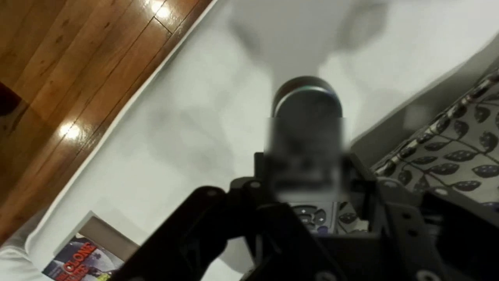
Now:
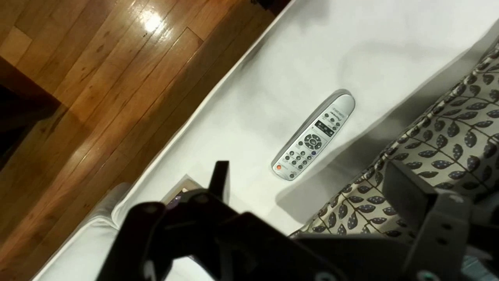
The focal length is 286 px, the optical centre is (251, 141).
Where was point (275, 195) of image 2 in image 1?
hidden
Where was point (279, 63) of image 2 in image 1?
[198, 77]
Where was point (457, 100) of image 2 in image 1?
[437, 144]
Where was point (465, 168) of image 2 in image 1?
hidden
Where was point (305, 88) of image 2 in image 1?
[235, 110]
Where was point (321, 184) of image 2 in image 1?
hidden
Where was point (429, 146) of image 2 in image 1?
hidden
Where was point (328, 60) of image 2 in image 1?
[265, 75]
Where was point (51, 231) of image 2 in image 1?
hidden
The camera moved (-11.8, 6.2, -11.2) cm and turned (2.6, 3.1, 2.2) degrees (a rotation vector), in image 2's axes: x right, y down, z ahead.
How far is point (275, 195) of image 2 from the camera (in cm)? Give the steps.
Same point in image 1: hidden, so can't triangulate
Depth ≈ 48.8 cm
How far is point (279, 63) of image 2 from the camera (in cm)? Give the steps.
Same point in image 1: (198, 77)
Lens distortion: small
Without the rotation = (198, 77) rotated by (-2.6, -3.1, -2.2) degrees = (180, 92)
Shift in x = 180 - 279 = -99 px
Pixels from centre = 180 - 251 = -71 px
Depth = (focal length · move right - pixels from centre · move ahead) / shift = (286 · (-11.8) - (-71) · (-11.2)) / (-99) = (-3374.8 - 795.2) / (-99) = -4170 / (-99) = 42.1 cm
